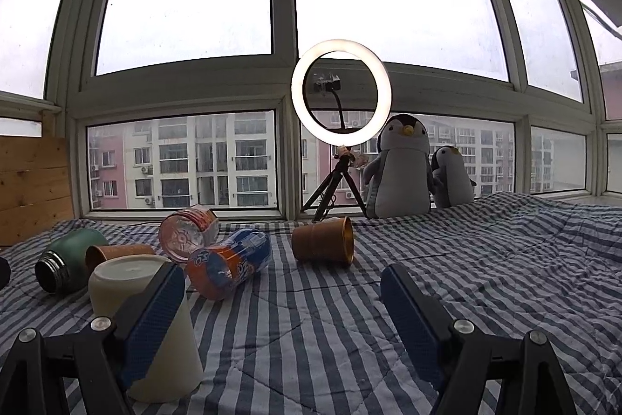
Compute the depth of the tripod in camera coordinates.
[A] 133.7 centimetres [B] 238.3 centimetres [C] 75.0 centimetres
[C] 75.0 centimetres

How far does the brown cup located at (325, 241) lie from the point of view of this shot?
[A] 12.5 centimetres [B] 27.4 centimetres [C] 18.5 centimetres [D] 40.7 centimetres
[D] 40.7 centimetres

Could a parallel gripper set to 8.8 centimetres close around the brown cup located at (325, 241)?
[A] Yes [B] No
[A] Yes

